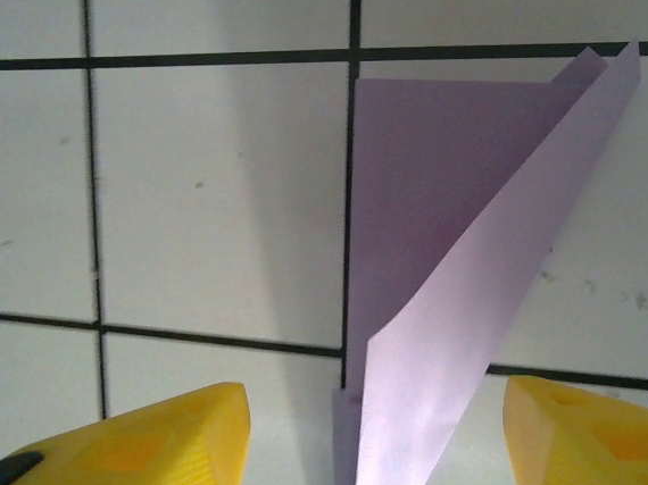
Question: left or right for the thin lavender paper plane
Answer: Right

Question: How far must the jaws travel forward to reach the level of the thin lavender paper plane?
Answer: 6.7 centimetres

